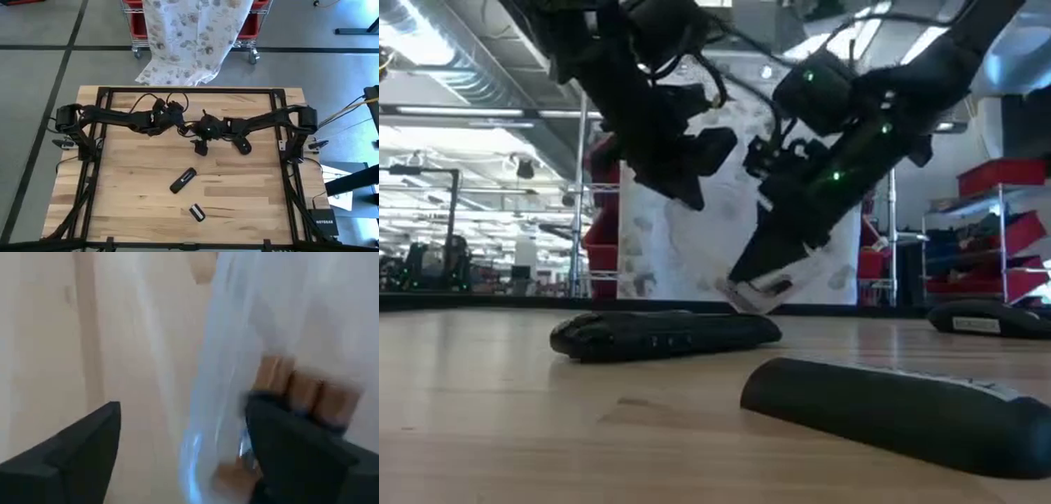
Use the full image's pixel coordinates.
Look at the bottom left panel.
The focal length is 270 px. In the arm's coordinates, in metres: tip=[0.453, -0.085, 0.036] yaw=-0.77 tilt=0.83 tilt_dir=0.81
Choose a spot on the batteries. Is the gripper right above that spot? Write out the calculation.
Batteries: pixel (295, 397)
Where the gripper would land: (181, 436)
Gap right in the image: about 0.050 m
Gap up in the image: about 0.009 m
Image right, in the arm's axes = (cos(yaw), sin(yaw)) = (cos(-0.77), sin(-0.77)) = (0.718, -0.696)
Image up, in the arm's axes = (-sin(yaw), cos(yaw)) = (0.696, 0.718)
Move = gap right * image right + gap up * image up = 0.050 * (0.718, -0.696) + 0.009 * (0.696, 0.718) = (0.042, -0.028) m
Goal = tip + move = (0.453, -0.085) + (0.042, -0.028) = (0.495, -0.113) m
Length of the move = sqrt(0.042^2 + (-0.028)^2) = 0.050 m
Lined up (within 0.02 m)? 0.050 >= 0.02, so no
